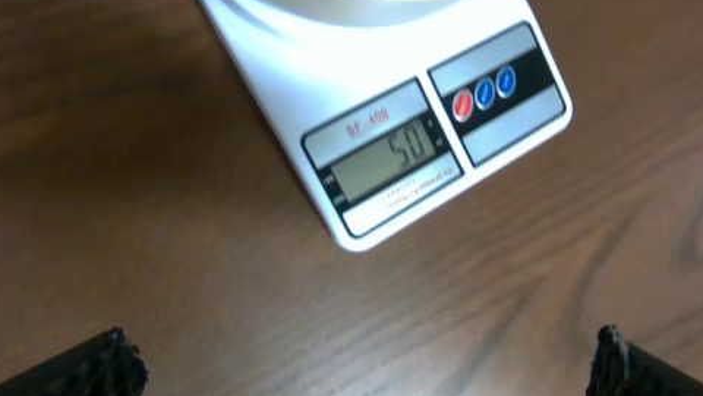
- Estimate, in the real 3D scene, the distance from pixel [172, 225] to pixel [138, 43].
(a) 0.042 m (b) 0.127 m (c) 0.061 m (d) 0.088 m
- (d) 0.088 m
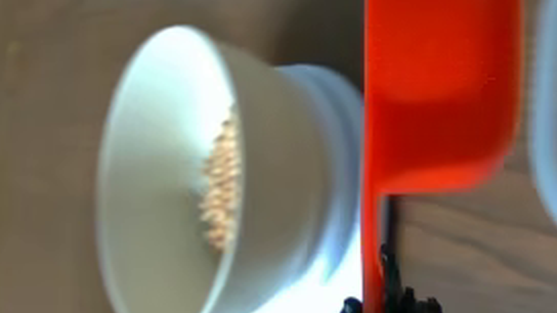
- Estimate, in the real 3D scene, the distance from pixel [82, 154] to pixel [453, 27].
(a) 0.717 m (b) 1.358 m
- (a) 0.717 m
